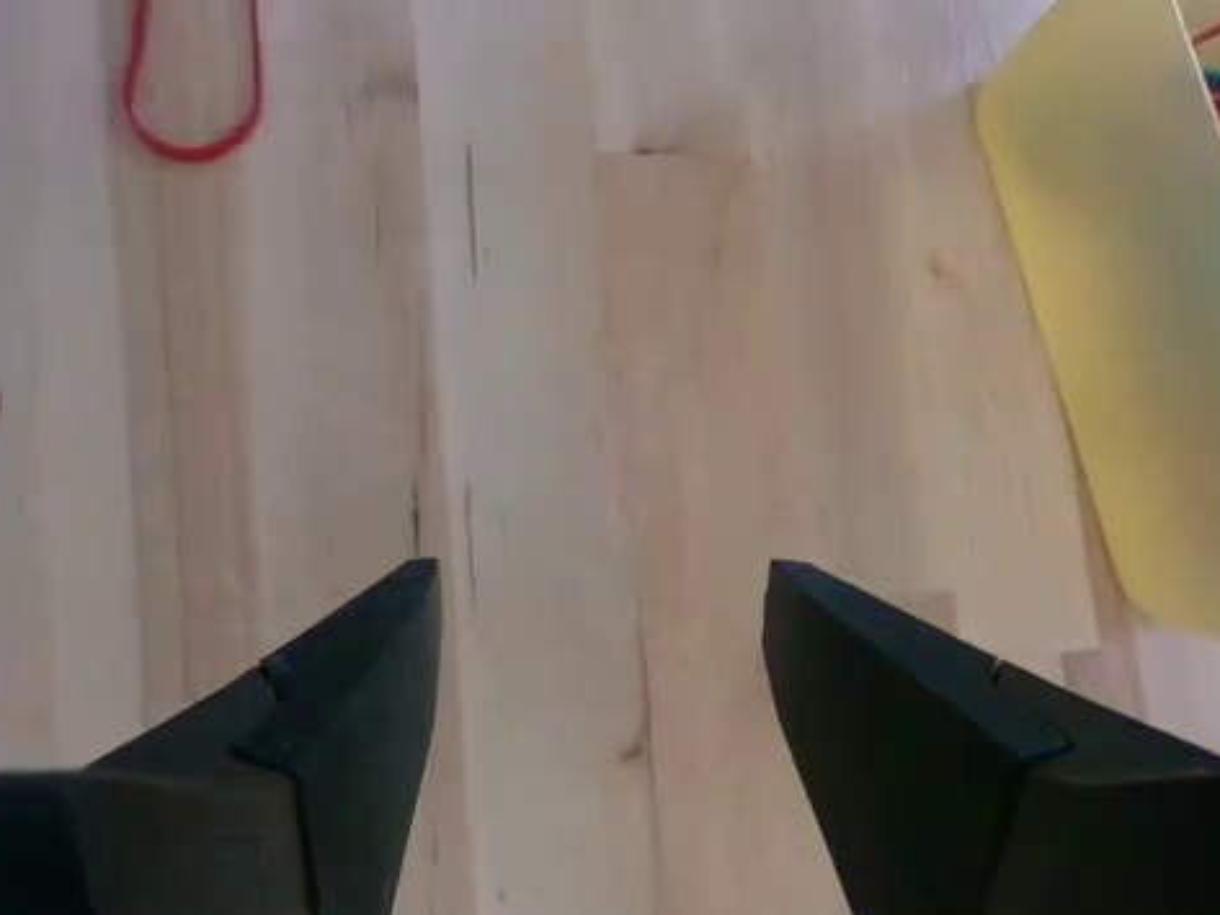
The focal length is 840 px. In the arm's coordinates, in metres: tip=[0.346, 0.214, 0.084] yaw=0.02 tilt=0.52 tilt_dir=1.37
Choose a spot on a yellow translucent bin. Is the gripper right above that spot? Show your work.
Yellow translucent bin: pixel (1143, 259)
Where the gripper would land: (534, 597)
Error right in the picture ≈ 0.142 m
Error up in the picture ≈ 0.080 m
Picture right, in the arm's axes = (cos(yaw), sin(yaw)) = (cos(0.02), sin(0.02)) = (1.000, 0.020)
Picture up, in the arm's axes = (-sin(yaw), cos(yaw)) = (-0.020, 1.000)
Move = error right × picture right + error up × picture up = 0.142 × (1.000, 0.020) + 0.080 × (-0.020, 1.000) = (0.140, 0.083) m
Goal = tip + move = (0.346, 0.214) + (0.140, 0.083) = (0.486, 0.297) m
Length of the move = √(0.140² + 0.083²) = 0.163 m
Lined up (within 0.02 m)? 0.163 ≥ 0.02, so no
